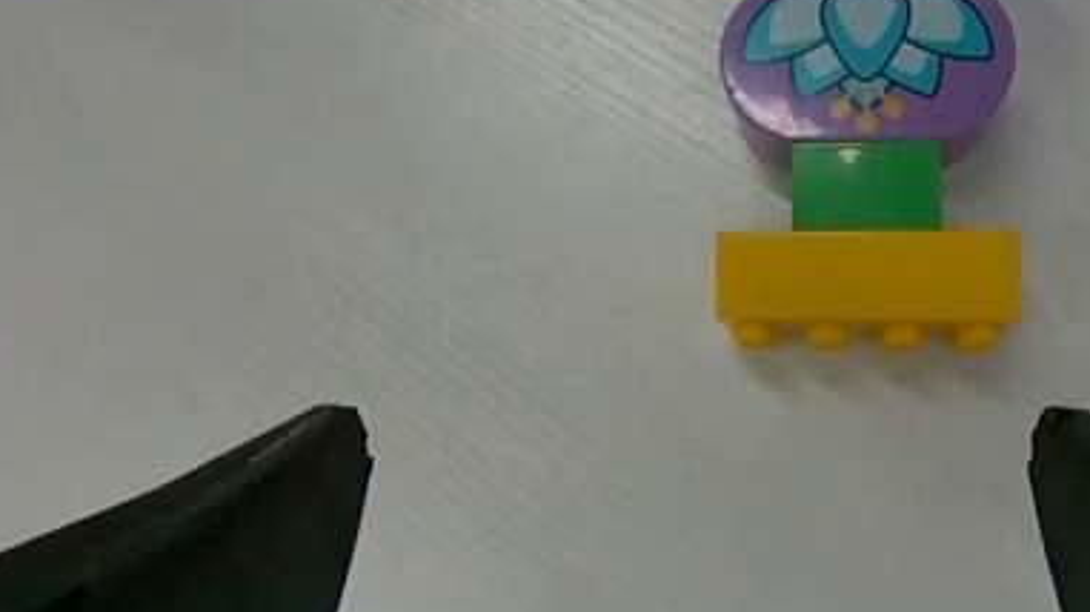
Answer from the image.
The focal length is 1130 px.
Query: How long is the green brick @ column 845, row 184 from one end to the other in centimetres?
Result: 3.0
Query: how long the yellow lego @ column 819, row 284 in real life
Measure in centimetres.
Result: 6.2
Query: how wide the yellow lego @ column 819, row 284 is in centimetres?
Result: 2.1
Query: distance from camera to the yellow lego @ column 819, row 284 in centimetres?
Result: 23.4
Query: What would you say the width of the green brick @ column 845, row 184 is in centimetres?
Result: 1.7
